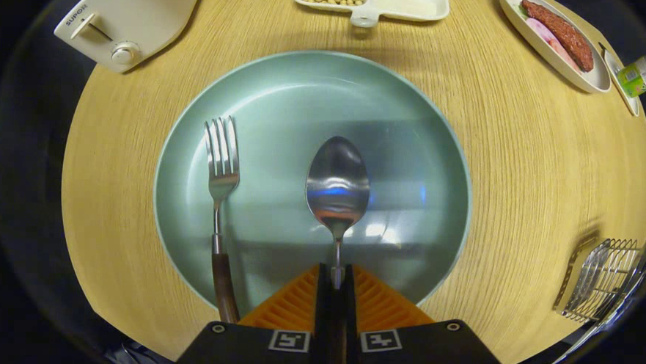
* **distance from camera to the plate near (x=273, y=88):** 6.2 inches
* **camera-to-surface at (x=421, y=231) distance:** 5.6 inches
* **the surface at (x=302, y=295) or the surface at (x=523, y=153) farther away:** the surface at (x=523, y=153)
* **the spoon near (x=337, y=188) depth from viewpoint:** 5.6 inches
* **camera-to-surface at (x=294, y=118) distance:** 6.3 inches
